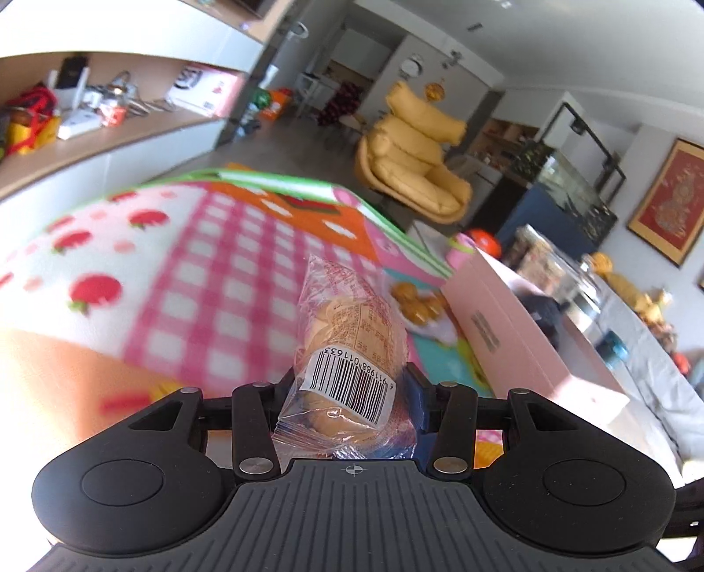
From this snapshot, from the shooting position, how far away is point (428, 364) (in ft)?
0.813

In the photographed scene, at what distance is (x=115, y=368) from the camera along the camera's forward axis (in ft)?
0.356

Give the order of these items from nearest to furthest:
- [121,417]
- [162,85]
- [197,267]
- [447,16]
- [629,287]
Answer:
1. [121,417]
2. [197,267]
3. [162,85]
4. [629,287]
5. [447,16]

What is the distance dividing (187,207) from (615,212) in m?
3.071

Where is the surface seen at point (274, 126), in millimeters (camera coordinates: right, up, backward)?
(-844, 1756, -3167)

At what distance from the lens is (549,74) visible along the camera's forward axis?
2.960 metres

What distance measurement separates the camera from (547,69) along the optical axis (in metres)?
2.895

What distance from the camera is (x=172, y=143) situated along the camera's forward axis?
3.886 ft

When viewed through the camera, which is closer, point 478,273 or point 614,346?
point 478,273

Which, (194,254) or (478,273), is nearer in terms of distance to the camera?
(194,254)

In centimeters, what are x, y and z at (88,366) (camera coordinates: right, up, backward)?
(-10.9, -3.1, -10.1)

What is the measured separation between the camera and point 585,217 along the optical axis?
83.70 inches

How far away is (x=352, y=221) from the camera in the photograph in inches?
15.88

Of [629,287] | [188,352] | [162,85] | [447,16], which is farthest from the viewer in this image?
[447,16]

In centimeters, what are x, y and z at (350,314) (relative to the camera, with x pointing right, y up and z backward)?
(-0.1, -1.0, -13.3)

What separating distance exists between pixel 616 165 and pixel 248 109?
3011 millimetres

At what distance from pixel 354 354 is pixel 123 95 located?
52.14 inches

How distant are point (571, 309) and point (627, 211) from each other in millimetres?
2420

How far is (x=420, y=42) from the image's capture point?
4130 mm

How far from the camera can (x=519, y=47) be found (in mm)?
2902

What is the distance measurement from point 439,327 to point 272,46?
2.241 meters

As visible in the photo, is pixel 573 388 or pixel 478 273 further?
pixel 478 273

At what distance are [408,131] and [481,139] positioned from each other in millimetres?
2926
